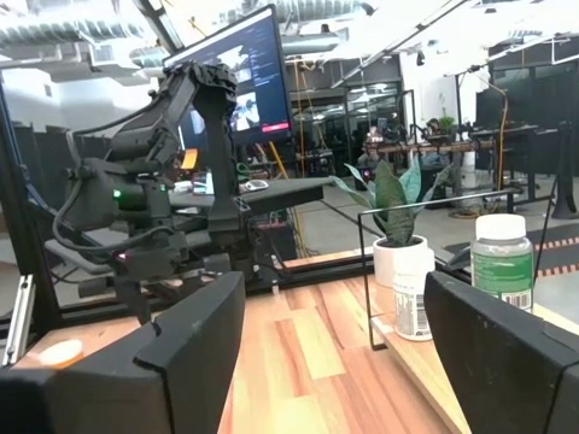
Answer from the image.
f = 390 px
(1) The point at (170, 180) — depth?
Solution: The point at (170, 180) sits about 0.53 meters away.
(2) the depth at the point at (243, 104)?
Solution: Approximately 1.22 meters.
(3) Work out which of the point at (413, 82) and the point at (380, 257) is closer to the camera.
Solution: The point at (380, 257) is closest.
(4) 10 meters — is the point at (379, 18) closer than that to the camera?
Solution: Yep.
(5) The point at (467, 153) is it farther from camera than the point at (40, 298)?
Solution: Yep.
